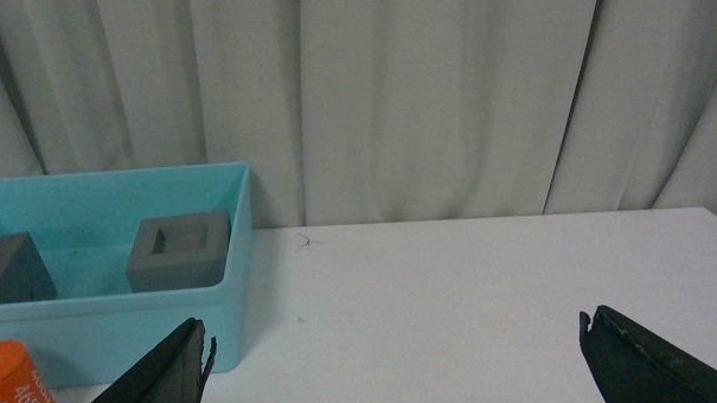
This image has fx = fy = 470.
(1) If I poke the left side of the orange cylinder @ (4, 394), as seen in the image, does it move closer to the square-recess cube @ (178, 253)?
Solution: Yes.
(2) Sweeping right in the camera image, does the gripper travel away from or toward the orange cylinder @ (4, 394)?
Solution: Away from.
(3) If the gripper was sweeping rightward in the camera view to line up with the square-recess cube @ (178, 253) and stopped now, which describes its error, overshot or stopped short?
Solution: Overshot.
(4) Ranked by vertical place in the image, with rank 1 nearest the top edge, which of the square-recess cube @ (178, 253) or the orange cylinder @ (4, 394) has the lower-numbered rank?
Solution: The square-recess cube.
